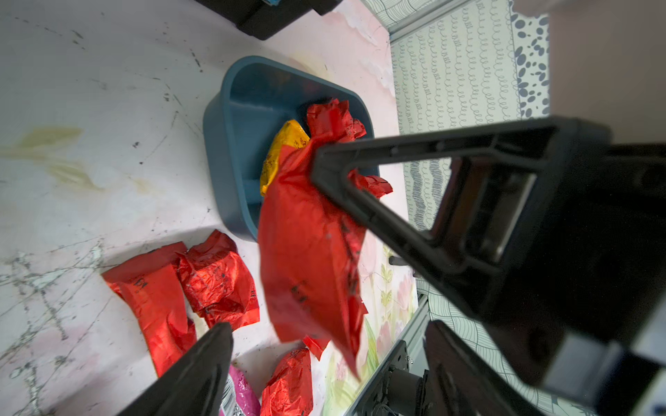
The depth of the surface at (314, 98) is 30 cm.
The depth of the surface at (401, 86) is 70 cm.
The depth of the surface at (243, 323) is 21 cm.
The depth of the surface at (376, 96) is 54 cm.
